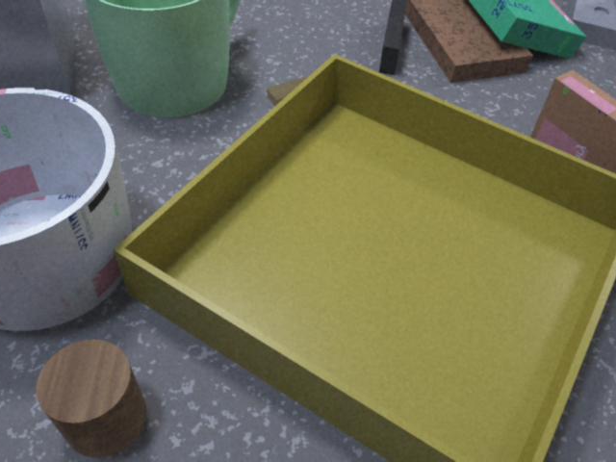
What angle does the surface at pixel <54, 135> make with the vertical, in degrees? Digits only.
2
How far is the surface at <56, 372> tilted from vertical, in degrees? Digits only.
90
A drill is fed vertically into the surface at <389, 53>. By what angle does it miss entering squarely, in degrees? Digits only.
89
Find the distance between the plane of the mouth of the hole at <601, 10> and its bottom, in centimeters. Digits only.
0.3
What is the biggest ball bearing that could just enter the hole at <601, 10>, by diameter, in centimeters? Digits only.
1.3
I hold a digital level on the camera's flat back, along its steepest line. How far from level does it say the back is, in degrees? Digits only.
39
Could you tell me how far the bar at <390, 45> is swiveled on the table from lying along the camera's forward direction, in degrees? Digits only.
8
